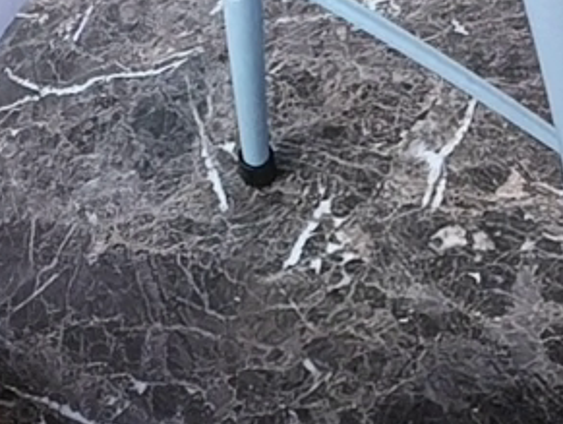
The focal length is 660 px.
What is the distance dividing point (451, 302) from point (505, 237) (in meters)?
0.037

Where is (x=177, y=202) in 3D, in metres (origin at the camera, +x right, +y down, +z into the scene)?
(-0.059, -0.006, 0.371)

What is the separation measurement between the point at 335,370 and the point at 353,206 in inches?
3.15

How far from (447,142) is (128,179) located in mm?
197

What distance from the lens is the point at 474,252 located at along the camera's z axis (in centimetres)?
27.4

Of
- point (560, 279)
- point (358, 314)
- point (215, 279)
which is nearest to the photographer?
point (560, 279)

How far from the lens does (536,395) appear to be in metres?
0.233

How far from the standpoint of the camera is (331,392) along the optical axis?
0.900 ft

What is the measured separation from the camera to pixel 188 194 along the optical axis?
0.370 m

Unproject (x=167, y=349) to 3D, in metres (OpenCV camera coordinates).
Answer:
(-0.058, 0.068, 0.325)

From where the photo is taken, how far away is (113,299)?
0.360m

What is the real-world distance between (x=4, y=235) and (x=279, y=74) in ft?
0.731

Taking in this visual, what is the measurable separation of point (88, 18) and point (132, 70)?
0.360ft

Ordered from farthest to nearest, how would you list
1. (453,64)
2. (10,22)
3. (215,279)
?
(10,22), (215,279), (453,64)

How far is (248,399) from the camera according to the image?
291 millimetres

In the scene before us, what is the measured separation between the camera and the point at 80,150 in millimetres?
440

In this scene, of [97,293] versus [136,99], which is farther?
[136,99]

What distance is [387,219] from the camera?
301 mm

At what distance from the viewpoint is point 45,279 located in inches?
15.59

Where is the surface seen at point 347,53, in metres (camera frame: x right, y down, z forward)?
(0.036, -0.089, 0.365)

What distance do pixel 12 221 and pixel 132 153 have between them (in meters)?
0.109

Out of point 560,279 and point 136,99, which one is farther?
point 136,99

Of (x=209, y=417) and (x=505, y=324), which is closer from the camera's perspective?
(x=505, y=324)
